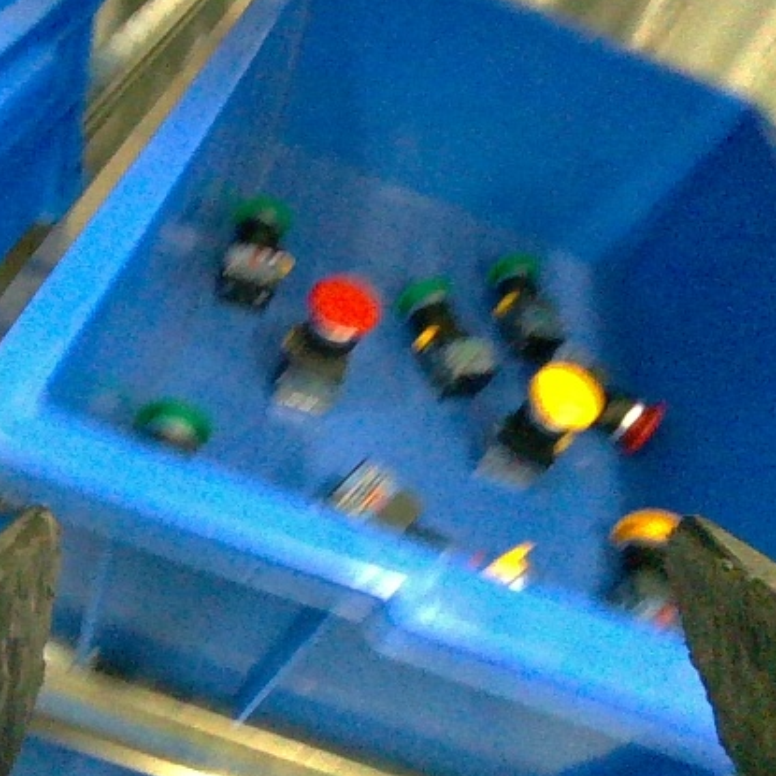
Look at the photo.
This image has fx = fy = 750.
To place the yellow button located at (x=565, y=393) at the blue box located at (x=296, y=640), which direction across the image would it travel, left or right? -> left
Suppose the blue box located at (x=296, y=640) doesn't move. Would the yellow button located at (x=565, y=393) have to travel farther from the camera or closer to the camera to reach it? -> closer
With the blue box located at (x=296, y=640) as the fixed target, is the yellow button located at (x=565, y=393) moved down or up in the image? -> down
